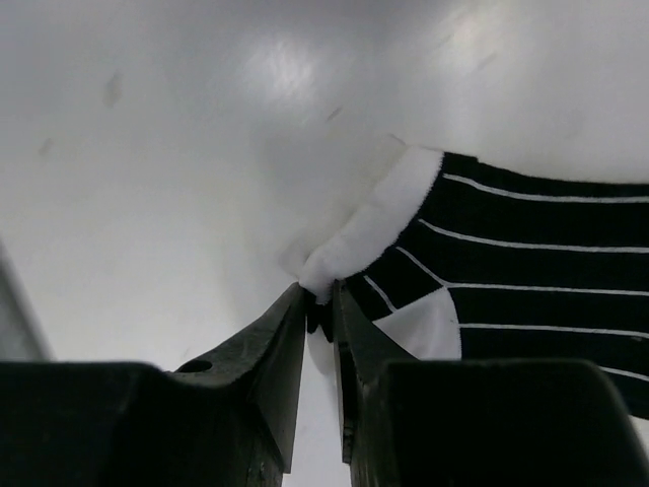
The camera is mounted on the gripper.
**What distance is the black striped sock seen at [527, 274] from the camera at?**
5.4 inches.

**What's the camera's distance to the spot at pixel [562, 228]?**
5.1 inches.

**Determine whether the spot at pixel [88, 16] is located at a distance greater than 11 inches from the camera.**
No.

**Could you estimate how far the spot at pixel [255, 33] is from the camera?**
5.2 inches.

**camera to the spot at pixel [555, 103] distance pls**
4.8 inches.

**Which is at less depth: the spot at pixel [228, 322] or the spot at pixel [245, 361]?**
The spot at pixel [245, 361].

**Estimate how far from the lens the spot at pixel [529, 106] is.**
4.9 inches.

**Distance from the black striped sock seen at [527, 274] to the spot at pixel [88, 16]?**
7.0 inches.

